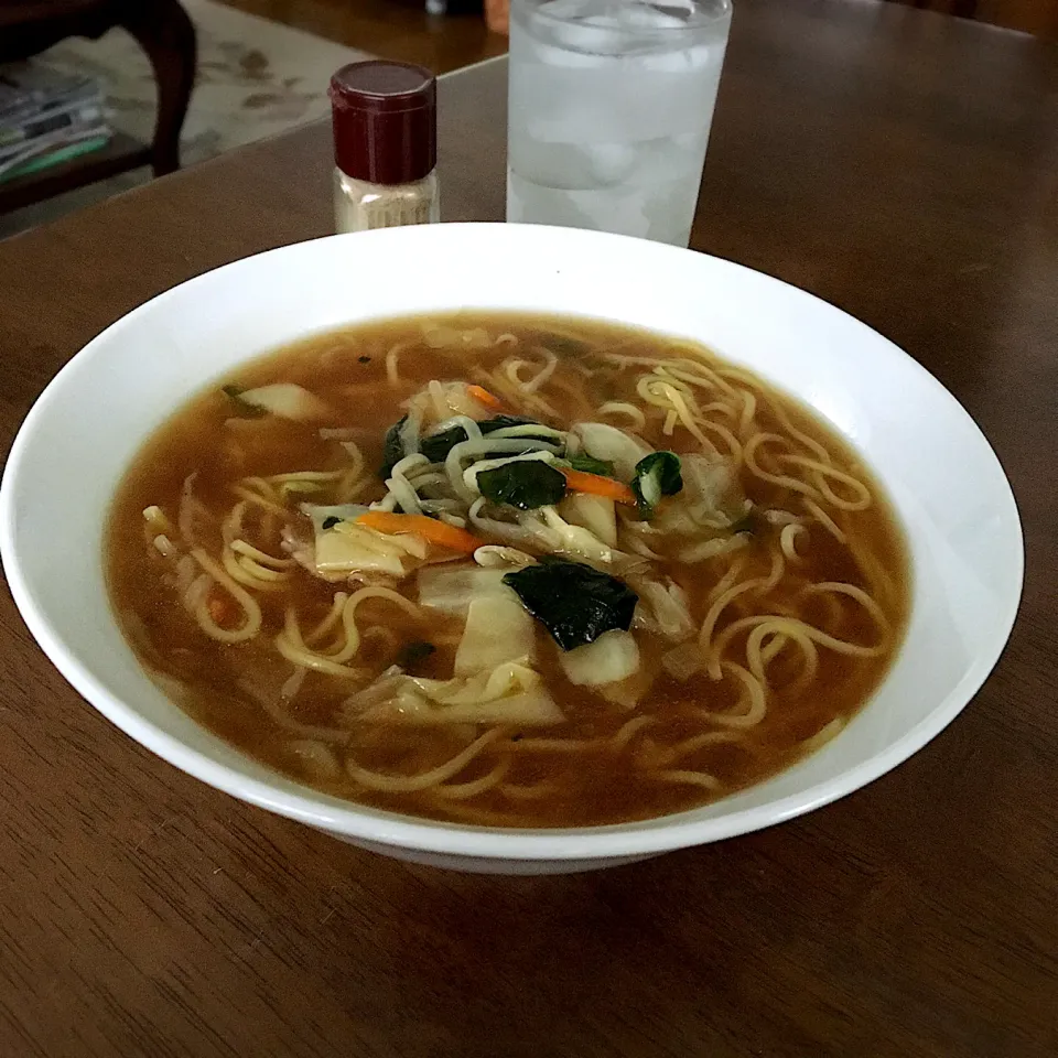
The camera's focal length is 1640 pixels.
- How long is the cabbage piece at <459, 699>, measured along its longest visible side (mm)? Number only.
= 54
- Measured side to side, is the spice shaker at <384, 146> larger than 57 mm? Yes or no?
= no
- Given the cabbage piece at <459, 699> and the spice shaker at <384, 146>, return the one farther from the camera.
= spice shaker
